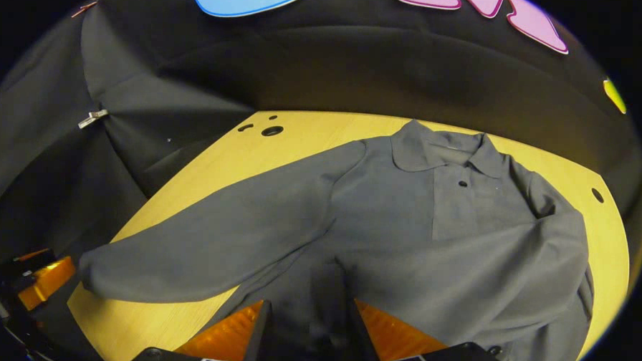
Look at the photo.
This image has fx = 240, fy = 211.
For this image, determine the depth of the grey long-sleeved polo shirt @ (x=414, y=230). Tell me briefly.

About 26.7 cm from the camera.

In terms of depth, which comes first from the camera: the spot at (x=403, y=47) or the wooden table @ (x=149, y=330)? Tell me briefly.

the wooden table @ (x=149, y=330)

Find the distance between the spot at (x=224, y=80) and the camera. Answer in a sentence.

Its depth is about 57.4 cm.

